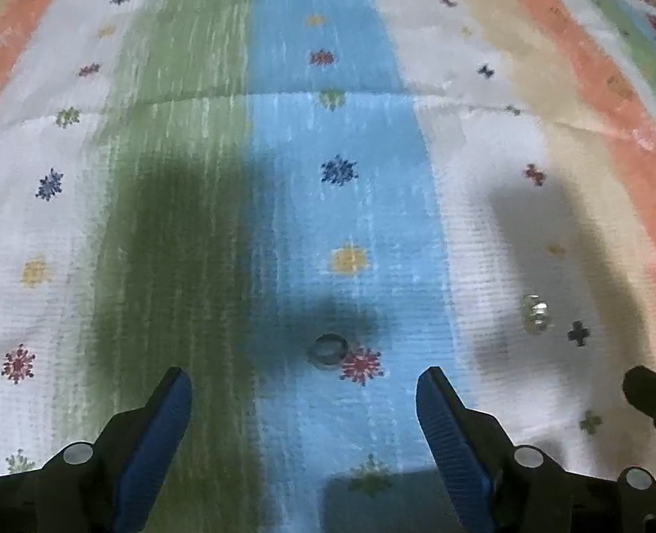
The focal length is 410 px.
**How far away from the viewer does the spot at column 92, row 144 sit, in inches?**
In camera coordinates, the spot at column 92, row 144 has a depth of 9.2 in.

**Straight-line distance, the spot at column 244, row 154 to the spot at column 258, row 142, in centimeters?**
The distance separating the spot at column 244, row 154 and the spot at column 258, row 142 is roughly 1.3 cm.

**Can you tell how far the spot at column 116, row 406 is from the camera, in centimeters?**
Measured from the camera, the spot at column 116, row 406 is 17.5 cm away.

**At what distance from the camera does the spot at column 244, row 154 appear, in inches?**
The distance between the lens and the spot at column 244, row 154 is 9.7 in.

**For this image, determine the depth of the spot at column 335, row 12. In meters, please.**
Along the camera's viewing axis, the spot at column 335, row 12 is 0.319 m out.

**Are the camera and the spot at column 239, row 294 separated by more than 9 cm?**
yes

